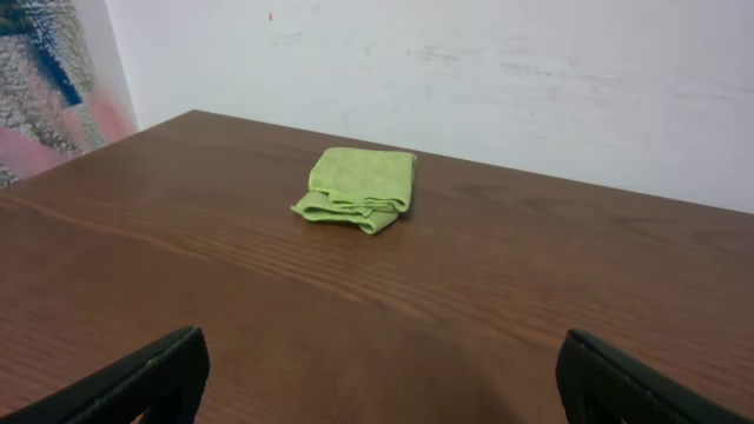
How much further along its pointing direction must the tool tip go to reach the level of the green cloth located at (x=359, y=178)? 35 cm more.
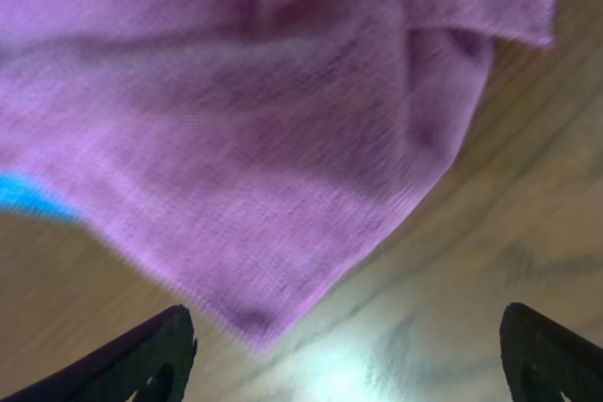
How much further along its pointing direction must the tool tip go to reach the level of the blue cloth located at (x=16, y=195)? 8 cm more.
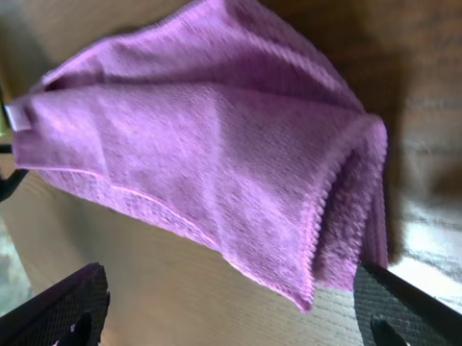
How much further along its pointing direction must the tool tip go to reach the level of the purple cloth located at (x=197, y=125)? 6 cm more.
